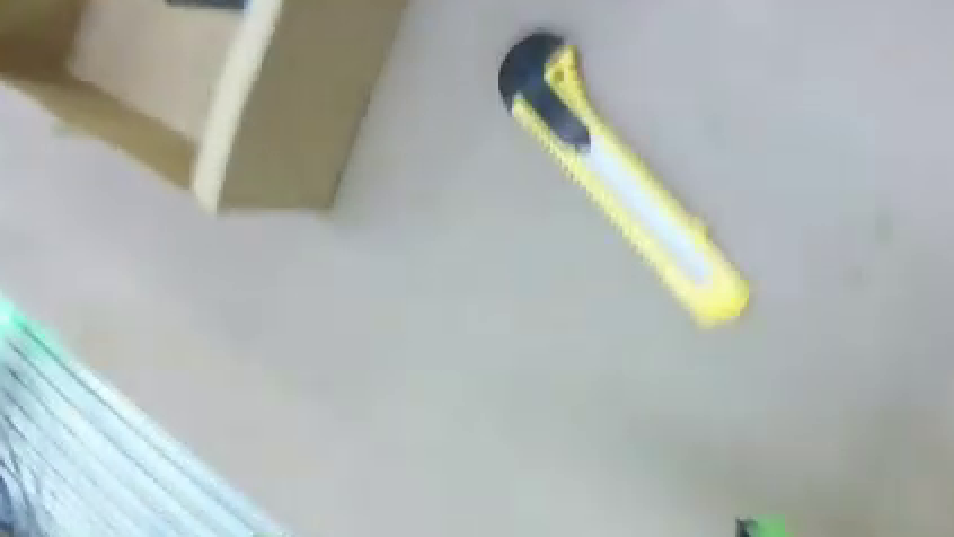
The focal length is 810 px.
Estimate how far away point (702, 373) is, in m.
0.327
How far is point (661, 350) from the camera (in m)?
0.333
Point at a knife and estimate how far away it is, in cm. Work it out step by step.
Position in the image: (625, 188)
Opposite edges: (515, 42), (720, 323)
Span in the image = sqrt((720 - 515)^2 + (323 - 42)^2) = 348 px
Physical span: about 14.5 cm
Distance = focal length * physical span / span in the image = 810 * 14.5 / 348 = 33.8 cm
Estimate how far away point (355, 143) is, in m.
0.386
